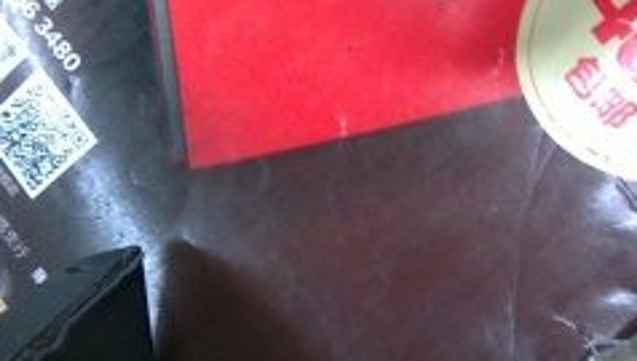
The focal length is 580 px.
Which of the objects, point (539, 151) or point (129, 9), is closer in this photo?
point (539, 151)

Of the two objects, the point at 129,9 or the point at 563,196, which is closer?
the point at 563,196

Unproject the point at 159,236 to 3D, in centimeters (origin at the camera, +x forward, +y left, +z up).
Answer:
(9.8, 2.6, -1.0)

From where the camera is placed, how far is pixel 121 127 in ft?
0.345

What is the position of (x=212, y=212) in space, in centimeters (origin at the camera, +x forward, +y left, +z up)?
(9.6, 1.7, -0.5)

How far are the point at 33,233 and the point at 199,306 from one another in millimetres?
37

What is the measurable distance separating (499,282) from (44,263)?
0.257ft

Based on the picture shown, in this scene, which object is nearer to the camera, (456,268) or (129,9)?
(456,268)

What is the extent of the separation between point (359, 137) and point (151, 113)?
3.8cm

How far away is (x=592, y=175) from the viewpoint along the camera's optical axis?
76 millimetres

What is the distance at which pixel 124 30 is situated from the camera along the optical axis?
0.109 meters

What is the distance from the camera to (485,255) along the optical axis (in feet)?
0.261

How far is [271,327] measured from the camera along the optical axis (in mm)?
87

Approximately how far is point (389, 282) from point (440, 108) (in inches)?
1.06

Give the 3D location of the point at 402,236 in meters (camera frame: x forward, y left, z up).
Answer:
(0.084, -0.012, -0.008)

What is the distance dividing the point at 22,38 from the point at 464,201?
3.44 inches

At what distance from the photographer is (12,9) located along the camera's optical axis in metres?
0.117

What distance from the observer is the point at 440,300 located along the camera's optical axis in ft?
0.264

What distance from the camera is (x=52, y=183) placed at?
107 mm

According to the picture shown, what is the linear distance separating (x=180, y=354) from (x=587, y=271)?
2.44 inches

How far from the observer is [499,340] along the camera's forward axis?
0.252 ft
